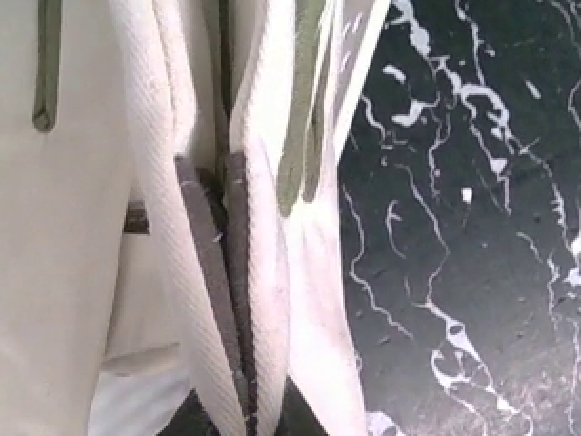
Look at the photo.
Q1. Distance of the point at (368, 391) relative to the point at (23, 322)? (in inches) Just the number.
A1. 6.7

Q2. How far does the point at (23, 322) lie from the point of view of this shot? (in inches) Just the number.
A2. 11.1

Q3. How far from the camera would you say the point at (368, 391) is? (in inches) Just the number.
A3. 14.4

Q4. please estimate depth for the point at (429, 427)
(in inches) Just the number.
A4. 14.6

